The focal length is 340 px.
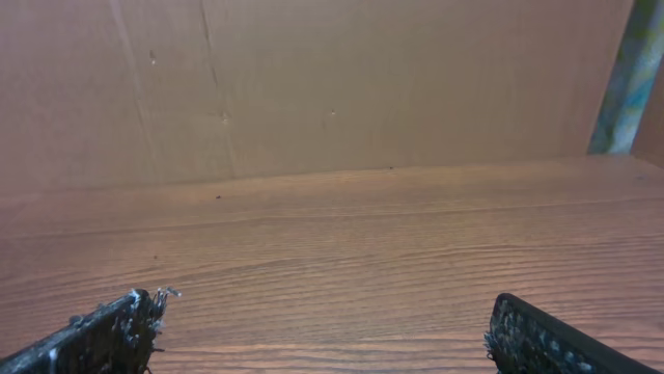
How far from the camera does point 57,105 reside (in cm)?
58.8

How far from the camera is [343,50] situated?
1.815 ft

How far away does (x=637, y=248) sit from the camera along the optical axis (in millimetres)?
381

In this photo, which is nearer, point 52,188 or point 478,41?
point 478,41

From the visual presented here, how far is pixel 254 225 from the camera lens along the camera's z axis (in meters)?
0.486

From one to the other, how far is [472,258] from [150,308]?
372 millimetres

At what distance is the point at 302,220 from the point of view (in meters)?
0.489

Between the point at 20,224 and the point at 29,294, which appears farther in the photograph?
the point at 20,224

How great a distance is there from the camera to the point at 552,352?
7.0 centimetres

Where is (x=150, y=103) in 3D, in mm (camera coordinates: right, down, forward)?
(-313, -144, 588)

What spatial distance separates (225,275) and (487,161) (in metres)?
0.506

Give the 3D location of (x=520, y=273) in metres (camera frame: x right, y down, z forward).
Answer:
(0.206, 0.095, 0.360)

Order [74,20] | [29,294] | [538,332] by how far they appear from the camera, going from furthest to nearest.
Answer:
[74,20]
[29,294]
[538,332]

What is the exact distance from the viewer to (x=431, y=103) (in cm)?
59.1

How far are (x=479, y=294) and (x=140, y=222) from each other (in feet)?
1.577

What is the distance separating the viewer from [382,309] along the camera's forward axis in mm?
330

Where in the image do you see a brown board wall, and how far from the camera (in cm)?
(363, 83), 57.6 cm

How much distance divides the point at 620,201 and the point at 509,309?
0.537m
